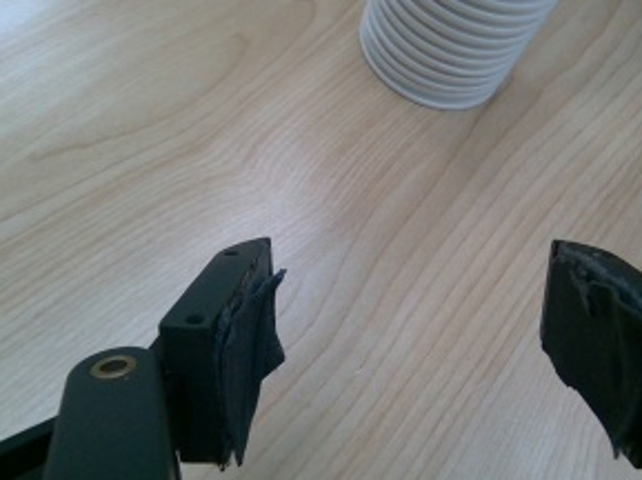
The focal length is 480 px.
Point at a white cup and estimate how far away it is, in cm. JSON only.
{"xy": [443, 45], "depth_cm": 18.8}
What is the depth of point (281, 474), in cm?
14.3
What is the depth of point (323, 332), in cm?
16.3
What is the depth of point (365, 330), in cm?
16.8
